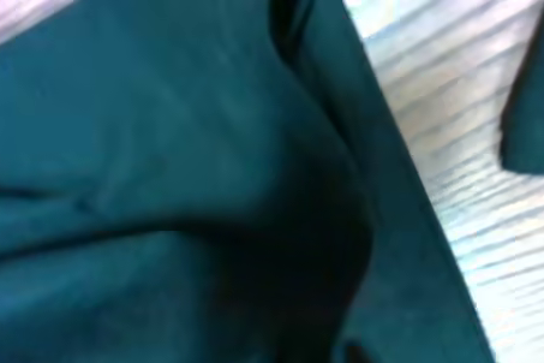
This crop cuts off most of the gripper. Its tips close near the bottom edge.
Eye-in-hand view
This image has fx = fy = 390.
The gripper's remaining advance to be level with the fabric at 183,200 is 9 centimetres.
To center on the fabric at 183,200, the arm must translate left.
